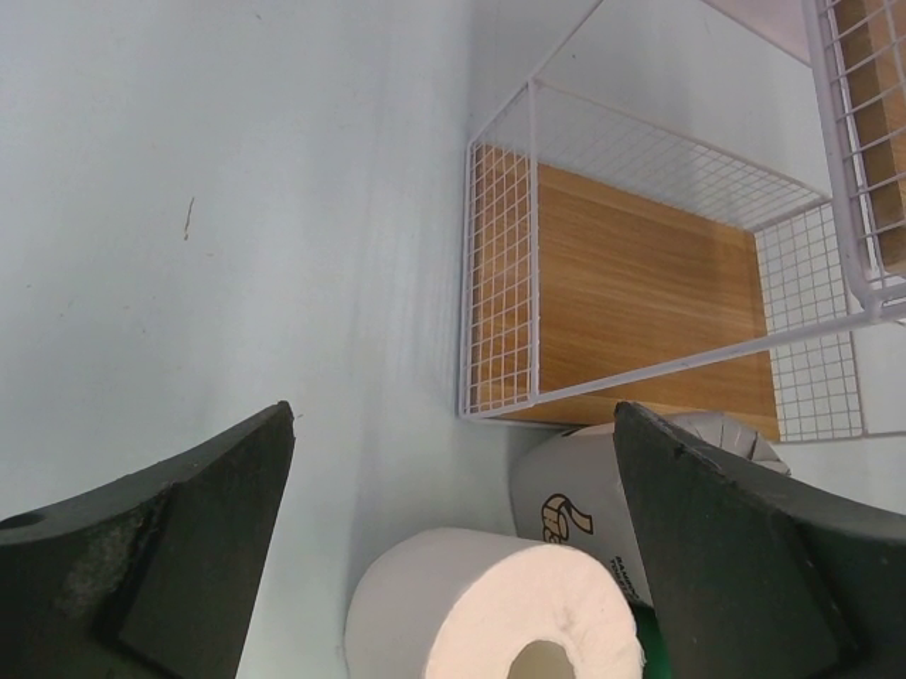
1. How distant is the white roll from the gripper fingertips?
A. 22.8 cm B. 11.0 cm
B.
